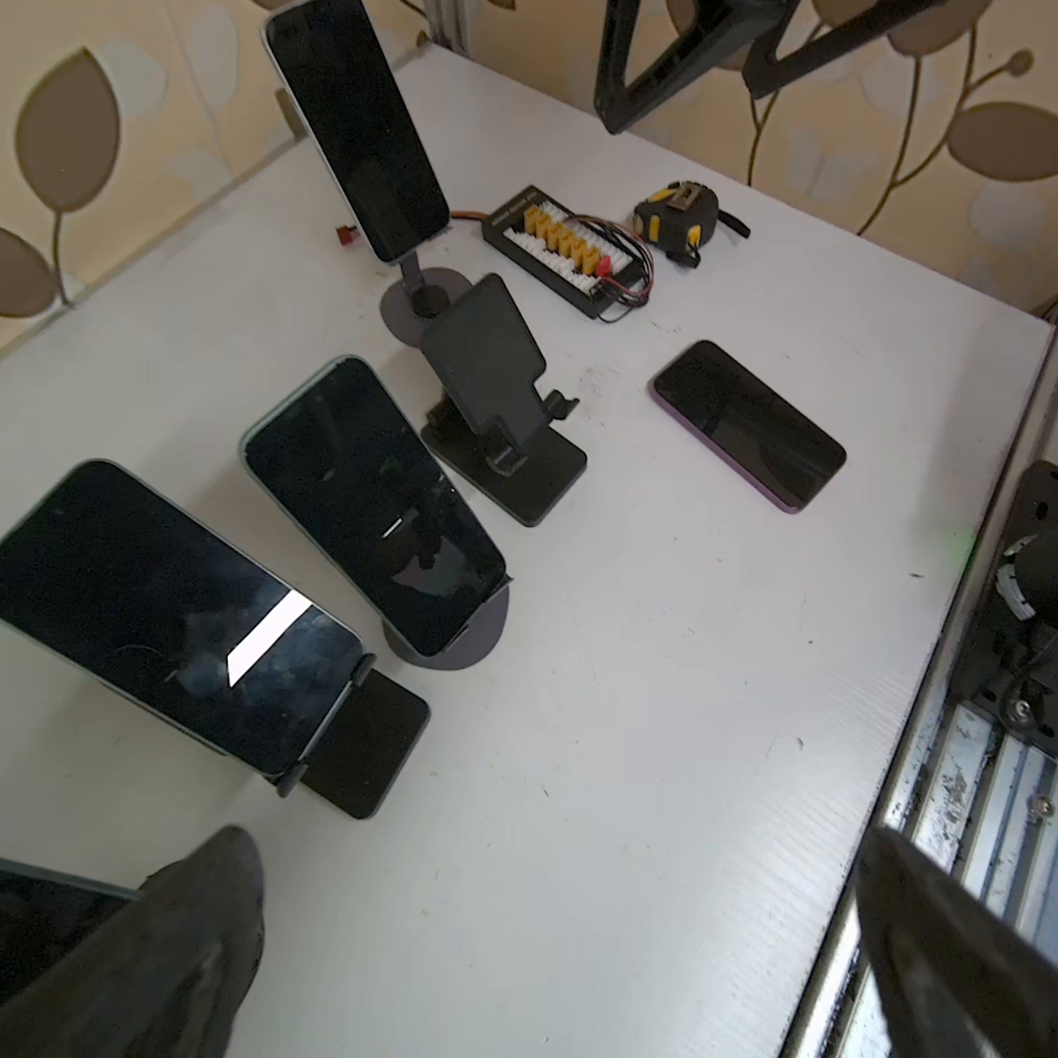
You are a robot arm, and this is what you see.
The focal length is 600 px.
Query: Keeping the black phone stand near (357,758) where it is, which way must the tape measure near (678,219) be moved to reach it, right or left?
Result: left
Query: in this photo, which way does the purple phone near (708,390) have to slide to end up at the black phone stand near (357,758): right or left?
Result: left
Query: depth check: moving the black phone stand near (357,758) to the tape measure near (678,219), does it go closer to the camera or farther from it?
Result: farther
Query: Which direction on screen, down or up, brings the purple phone near (708,390) to the tape measure near (678,219)?
Result: up
